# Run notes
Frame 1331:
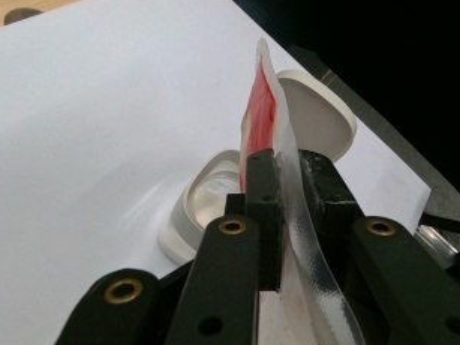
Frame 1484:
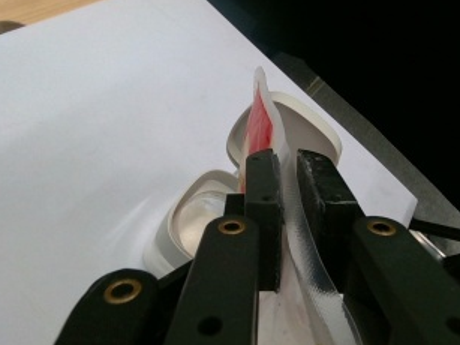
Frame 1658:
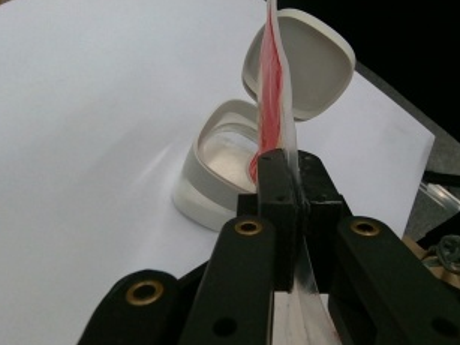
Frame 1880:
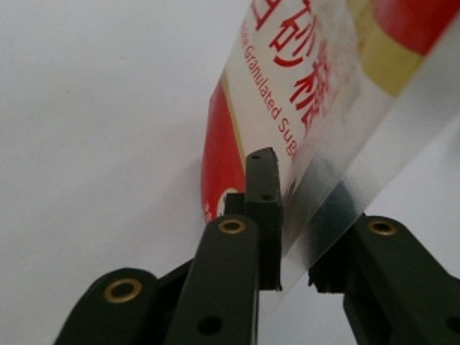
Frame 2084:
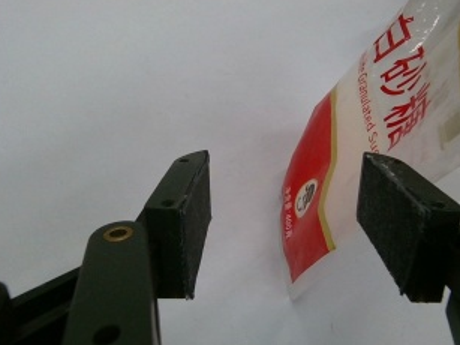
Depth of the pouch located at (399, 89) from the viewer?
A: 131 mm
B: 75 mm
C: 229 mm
A
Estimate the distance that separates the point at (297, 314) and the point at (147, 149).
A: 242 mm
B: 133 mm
B
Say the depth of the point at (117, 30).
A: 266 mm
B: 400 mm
A
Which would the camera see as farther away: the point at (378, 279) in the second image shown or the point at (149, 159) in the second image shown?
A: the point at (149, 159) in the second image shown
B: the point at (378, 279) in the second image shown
A
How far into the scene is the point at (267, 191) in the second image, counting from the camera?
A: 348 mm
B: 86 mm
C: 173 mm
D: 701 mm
B
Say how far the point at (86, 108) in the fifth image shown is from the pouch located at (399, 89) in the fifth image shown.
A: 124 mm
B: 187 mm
B
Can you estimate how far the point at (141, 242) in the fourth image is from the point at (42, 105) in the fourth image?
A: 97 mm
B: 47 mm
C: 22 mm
A
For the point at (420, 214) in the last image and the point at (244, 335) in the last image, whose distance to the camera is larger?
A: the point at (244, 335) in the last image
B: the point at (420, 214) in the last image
A
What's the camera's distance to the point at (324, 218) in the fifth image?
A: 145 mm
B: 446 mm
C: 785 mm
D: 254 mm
A
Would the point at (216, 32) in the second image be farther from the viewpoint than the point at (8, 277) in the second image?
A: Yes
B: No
A
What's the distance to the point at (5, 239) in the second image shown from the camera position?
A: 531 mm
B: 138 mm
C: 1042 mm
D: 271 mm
D
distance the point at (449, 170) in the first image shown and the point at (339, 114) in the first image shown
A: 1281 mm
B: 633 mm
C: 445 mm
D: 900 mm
A
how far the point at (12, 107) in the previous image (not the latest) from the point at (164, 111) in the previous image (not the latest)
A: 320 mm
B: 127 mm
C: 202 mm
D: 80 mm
D
